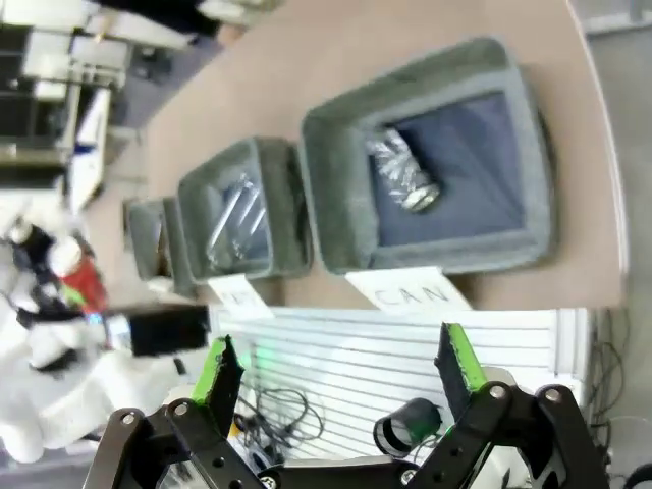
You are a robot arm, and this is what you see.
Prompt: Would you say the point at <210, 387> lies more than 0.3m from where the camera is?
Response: no

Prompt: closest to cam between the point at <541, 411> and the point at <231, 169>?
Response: the point at <541, 411>

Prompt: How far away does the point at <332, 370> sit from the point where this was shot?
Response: 0.782m

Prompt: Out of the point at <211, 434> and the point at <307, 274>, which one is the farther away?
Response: the point at <307, 274>

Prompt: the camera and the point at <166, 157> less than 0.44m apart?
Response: no

